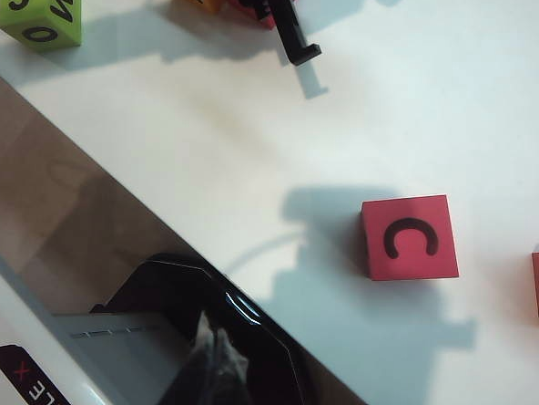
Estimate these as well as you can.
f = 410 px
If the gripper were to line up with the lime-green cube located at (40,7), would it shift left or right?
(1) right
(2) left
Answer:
2
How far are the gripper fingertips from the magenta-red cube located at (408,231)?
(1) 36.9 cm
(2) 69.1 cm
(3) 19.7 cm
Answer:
3
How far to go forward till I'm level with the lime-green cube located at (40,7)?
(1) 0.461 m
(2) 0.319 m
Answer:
2
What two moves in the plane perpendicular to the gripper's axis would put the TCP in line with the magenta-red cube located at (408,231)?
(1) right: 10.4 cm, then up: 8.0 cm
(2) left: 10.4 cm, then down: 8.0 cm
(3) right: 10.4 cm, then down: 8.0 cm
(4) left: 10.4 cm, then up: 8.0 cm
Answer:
3
